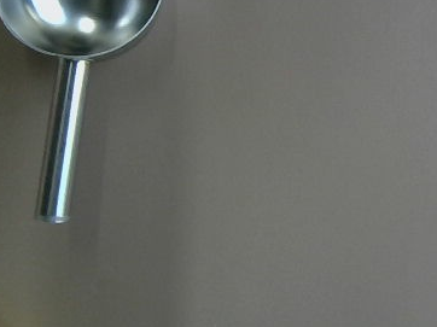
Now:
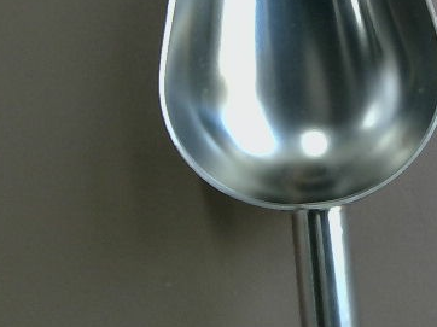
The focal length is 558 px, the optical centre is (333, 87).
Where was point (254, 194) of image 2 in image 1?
[37, 44]
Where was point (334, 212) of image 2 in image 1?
[81, 63]
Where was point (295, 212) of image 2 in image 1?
[58, 58]
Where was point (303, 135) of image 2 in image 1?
[81, 18]
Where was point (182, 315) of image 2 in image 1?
[0, 111]
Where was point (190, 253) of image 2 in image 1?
[11, 76]
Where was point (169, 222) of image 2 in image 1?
[1, 55]
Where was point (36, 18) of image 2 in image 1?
out of view
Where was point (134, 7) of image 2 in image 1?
out of view
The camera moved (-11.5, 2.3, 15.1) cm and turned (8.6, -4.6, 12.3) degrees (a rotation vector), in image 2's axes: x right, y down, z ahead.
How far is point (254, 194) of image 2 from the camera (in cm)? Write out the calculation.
Match in image 1: (37, 44)
Lens distortion: small
With the camera's turn undone = (37, 44) rotated by (-8.6, 4.6, -12.3) degrees = (96, 185)
Parallax in x = 96 - 254 = -158 px
Pixels from centre = 96 - 333 = -237 px
Depth = (focal length × move right - pixels from centre × move ahead) / parallax = (558 × (-11.5) - (-237) × 15.1) / (-158) = (-6417 - (-3578.7)) / (-158) = -2838.3 / (-158) = 18.0 cm
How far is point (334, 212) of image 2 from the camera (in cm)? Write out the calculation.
Match in image 1: (81, 63)
Lens distortion: small
With the camera's turn undone = (81, 63) rotated by (-8.6, 4.6, -12.3) degrees = (140, 194)
Parallax in x = 140 - 334 = -194 px
Pixels from centre = 140 - 333 = -193 px
Depth = (focal length × move right - pixels from centre × move ahead) / parallax = (558 × (-11.5) - (-193) × 15.1) / (-194) = (-6417 - (-2914.3)) / (-194) = -3502.7 / (-194) = 18.1 cm
